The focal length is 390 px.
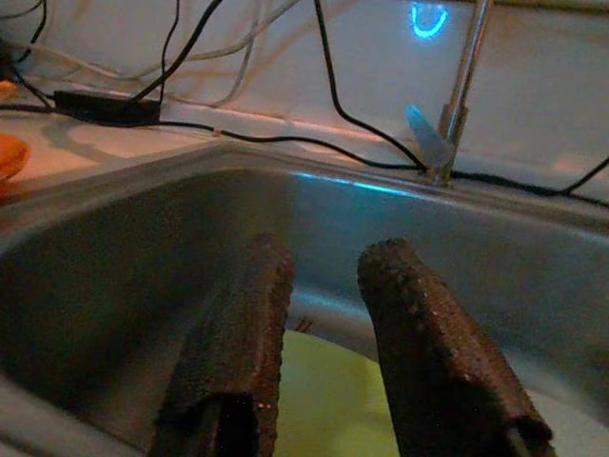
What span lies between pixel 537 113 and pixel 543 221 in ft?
0.463

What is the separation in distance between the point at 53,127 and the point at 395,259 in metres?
0.500

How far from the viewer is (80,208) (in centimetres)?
25.6

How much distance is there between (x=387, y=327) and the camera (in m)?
0.081

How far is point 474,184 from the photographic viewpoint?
17.57 inches

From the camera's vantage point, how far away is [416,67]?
44.1 cm

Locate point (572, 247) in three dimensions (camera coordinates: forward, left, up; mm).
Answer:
(359, -256, -20)

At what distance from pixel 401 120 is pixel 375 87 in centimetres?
5.1

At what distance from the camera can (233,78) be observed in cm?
52.2

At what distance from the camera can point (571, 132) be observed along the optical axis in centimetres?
42.7

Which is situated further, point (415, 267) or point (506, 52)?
point (506, 52)

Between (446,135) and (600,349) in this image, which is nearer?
(600,349)

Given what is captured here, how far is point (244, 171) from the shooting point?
41.8 cm

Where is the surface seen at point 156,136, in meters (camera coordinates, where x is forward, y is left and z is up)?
(0.481, 0.189, 0.113)

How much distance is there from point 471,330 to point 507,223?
36.1 cm

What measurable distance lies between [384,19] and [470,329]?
0.457 metres

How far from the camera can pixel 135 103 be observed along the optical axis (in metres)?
0.519

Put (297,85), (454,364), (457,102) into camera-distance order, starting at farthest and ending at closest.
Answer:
(297,85), (457,102), (454,364)

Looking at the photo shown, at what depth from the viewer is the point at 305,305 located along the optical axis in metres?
0.448

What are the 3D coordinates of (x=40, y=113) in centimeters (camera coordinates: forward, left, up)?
(50.4, 35.4, 15.0)

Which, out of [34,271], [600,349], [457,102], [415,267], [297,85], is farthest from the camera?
[297,85]

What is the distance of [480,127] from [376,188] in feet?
0.521

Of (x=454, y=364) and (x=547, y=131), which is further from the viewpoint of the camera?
(x=547, y=131)
